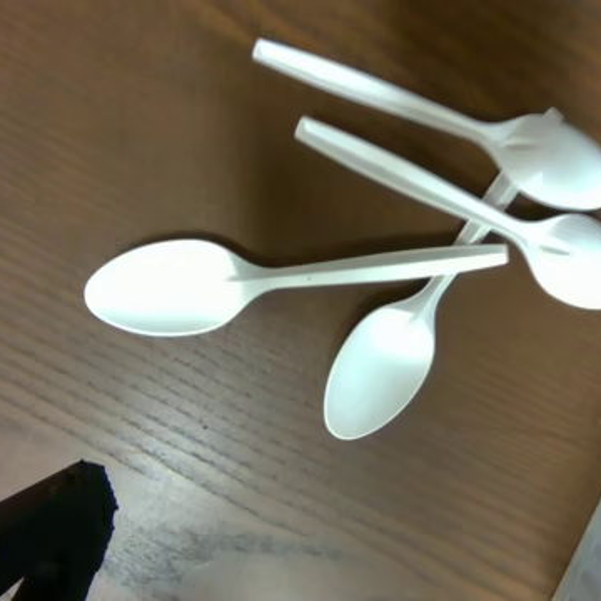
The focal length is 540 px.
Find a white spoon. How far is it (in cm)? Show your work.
Position in the image: (172, 289)
Endpoints: (85, 295), (504, 262)
Size in pixels = √((504 - 85)² + (295 - 262)²) = 420 px
Real size ≈ 16.8 cm
Distance = focal length × real size / size in pixels = 540 × 16.8 / 420 = 21.6 cm
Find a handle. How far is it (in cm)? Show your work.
Position in the image: (297, 64)
Endpoints: (254, 48), (485, 134)
Size in pixels = √((485 - 254)² + (134 - 48)²) = 246 px
Real size ≈ 10.2 cm
Distance = focal length × real size / size in pixels = 540 × 10.2 / 246 = 22.4 cm
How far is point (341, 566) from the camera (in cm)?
23.9
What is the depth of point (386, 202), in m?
0.232
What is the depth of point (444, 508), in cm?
24.3
